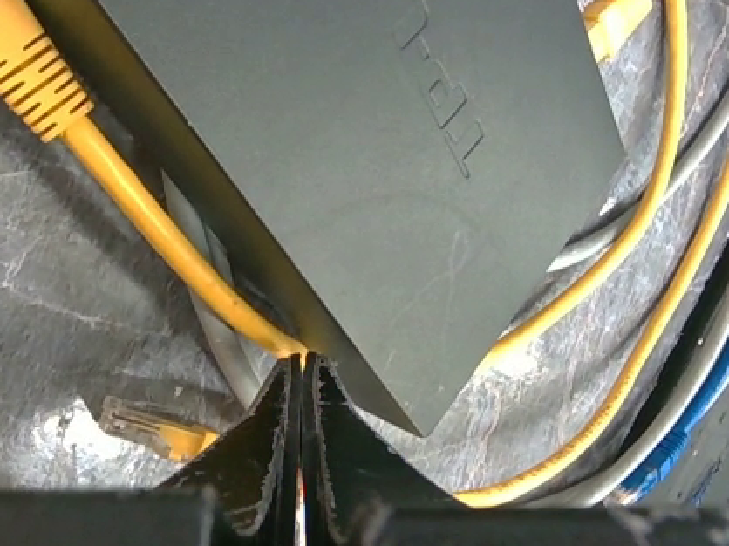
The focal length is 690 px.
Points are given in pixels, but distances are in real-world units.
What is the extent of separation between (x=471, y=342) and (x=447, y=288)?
0.67 inches

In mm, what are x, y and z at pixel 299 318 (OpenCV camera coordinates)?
(-14, 10, 148)

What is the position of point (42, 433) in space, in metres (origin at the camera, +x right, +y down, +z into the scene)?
(-0.071, 0.035, 0.144)

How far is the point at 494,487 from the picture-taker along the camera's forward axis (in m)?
0.213

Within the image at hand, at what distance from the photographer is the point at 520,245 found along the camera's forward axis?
0.549ft

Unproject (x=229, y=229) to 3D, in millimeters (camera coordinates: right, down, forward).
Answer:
(-27, -9, 134)

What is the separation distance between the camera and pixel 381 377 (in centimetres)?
14.6

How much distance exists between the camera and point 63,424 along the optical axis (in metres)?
0.147

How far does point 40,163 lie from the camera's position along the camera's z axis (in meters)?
0.133

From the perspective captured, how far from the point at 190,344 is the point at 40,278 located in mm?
39

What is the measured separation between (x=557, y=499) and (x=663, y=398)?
0.072 metres

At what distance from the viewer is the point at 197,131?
108 millimetres

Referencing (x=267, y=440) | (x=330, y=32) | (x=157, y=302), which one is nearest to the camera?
(x=267, y=440)

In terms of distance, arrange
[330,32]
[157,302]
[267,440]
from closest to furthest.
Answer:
[267,440]
[330,32]
[157,302]

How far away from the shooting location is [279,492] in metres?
0.080

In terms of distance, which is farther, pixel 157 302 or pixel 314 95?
pixel 157 302

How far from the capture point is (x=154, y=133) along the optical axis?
11.9 cm

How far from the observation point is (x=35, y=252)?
0.445 feet

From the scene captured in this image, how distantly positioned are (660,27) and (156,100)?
0.651 feet

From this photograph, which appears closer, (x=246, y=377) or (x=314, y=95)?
(x=314, y=95)

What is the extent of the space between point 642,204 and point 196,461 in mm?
201

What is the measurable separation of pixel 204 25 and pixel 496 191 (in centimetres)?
7.8

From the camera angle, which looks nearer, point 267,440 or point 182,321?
point 267,440
